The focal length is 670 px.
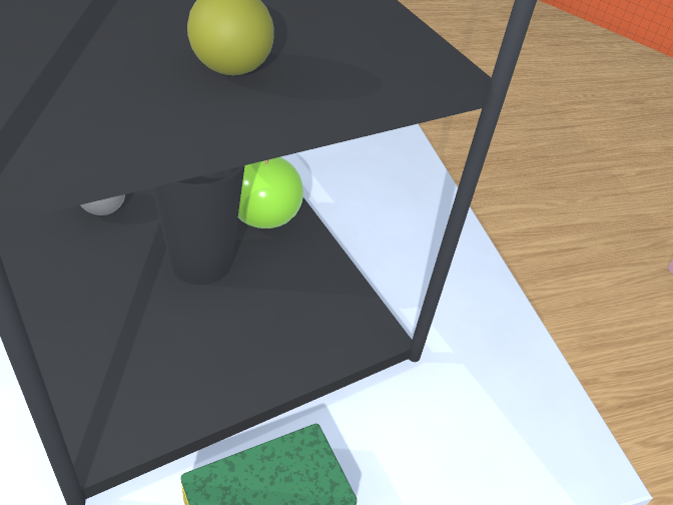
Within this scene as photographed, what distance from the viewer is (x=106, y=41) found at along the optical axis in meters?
0.34

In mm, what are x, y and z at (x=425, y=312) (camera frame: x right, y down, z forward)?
(65, 44, 491)

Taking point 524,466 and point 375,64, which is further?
point 524,466

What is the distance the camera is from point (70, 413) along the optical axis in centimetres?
45.7

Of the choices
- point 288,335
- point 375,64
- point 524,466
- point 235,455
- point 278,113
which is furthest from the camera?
point 288,335

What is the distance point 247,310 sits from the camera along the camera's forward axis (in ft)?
1.75

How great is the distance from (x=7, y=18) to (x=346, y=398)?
1.066 feet

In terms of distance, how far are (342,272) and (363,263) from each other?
0.118 feet

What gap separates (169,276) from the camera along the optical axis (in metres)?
0.55

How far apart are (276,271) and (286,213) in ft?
0.16

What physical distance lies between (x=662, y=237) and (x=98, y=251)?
1794 millimetres

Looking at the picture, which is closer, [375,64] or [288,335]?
[375,64]

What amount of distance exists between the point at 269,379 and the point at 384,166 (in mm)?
301

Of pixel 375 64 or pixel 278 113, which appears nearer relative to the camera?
pixel 278 113

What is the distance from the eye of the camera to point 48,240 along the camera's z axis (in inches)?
22.24

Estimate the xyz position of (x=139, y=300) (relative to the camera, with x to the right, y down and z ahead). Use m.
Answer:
(-0.153, 0.037, 0.531)

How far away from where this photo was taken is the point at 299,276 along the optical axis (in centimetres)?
56.7

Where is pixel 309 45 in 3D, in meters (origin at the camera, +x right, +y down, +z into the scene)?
(-0.014, -0.113, 0.366)

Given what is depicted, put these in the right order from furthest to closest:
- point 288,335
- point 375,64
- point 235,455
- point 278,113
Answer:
point 288,335 → point 235,455 → point 375,64 → point 278,113

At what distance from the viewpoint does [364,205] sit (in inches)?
26.00

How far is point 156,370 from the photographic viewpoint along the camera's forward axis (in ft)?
1.60

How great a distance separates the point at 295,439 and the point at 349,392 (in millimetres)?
78

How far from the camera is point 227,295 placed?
544mm
